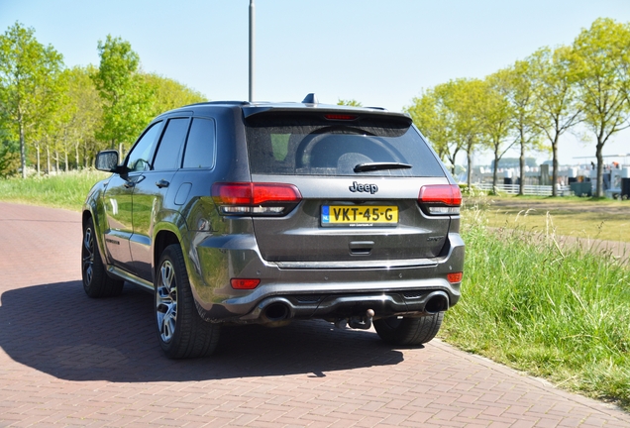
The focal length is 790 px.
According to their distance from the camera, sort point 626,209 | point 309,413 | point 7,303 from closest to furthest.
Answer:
point 309,413 < point 7,303 < point 626,209

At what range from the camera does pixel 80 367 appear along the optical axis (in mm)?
5473

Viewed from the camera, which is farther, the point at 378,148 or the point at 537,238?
the point at 537,238

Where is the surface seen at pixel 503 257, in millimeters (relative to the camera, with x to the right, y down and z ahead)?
(1988, 454, 8273)

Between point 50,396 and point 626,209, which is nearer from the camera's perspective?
point 50,396

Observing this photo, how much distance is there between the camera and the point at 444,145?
6069 cm

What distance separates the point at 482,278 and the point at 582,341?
6.03ft

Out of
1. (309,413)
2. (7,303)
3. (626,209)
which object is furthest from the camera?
(626,209)

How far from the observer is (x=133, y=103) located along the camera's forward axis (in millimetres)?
46000

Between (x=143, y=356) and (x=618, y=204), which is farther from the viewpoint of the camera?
(x=618, y=204)

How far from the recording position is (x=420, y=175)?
534cm

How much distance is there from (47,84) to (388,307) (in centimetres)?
3842

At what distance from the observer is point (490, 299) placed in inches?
276

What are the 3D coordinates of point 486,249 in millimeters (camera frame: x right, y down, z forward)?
(1896, 388, 8664)

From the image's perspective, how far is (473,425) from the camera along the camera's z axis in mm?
4293

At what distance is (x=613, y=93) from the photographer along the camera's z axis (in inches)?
1591

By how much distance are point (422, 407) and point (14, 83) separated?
39459 mm

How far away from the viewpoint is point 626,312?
6258mm

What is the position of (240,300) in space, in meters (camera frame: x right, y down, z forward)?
(-0.46, 0.54, 4.88)

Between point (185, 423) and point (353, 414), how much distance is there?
0.94 m

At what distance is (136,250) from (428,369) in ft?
8.48

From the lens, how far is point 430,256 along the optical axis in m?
5.32

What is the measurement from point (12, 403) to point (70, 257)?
25.4 feet
